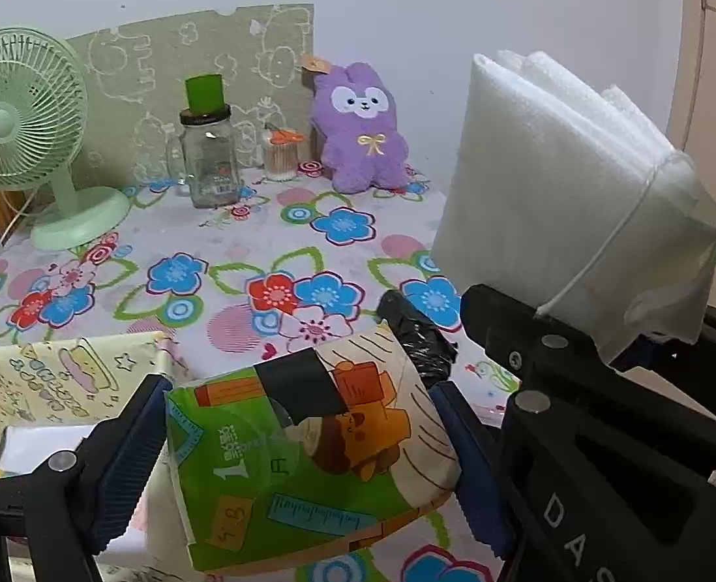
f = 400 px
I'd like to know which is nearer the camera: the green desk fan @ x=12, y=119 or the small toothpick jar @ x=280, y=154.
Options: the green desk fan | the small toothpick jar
the green desk fan
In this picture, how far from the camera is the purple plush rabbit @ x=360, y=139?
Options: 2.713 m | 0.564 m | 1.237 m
0.564 m
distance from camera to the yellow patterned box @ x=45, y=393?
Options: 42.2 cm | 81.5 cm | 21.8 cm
21.8 cm
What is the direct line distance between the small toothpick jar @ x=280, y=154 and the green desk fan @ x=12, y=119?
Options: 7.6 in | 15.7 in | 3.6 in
15.7 in
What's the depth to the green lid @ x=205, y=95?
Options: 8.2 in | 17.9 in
17.9 in
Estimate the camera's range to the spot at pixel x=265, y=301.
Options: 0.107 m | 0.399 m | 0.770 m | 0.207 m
0.399 m
